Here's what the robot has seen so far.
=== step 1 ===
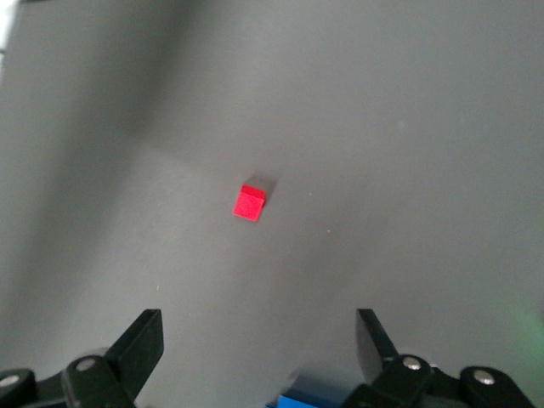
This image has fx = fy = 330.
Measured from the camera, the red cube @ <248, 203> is forty-five centimetres away.
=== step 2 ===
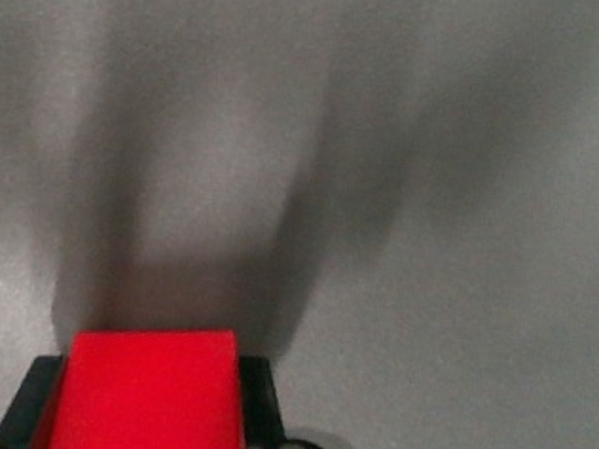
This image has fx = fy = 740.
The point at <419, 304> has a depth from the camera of seventeen centimetres.
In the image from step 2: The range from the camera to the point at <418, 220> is sixteen centimetres.
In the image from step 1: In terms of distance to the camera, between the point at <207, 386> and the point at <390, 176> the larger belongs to the point at <207, 386>.
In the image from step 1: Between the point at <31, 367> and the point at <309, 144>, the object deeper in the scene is the point at <31, 367>.
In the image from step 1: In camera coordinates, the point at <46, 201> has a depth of forty-eight centimetres.
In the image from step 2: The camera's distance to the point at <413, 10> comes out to fourteen centimetres.
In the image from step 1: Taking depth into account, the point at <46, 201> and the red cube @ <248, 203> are thirty centimetres apart.
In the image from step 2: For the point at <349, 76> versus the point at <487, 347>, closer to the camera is the point at <349, 76>.
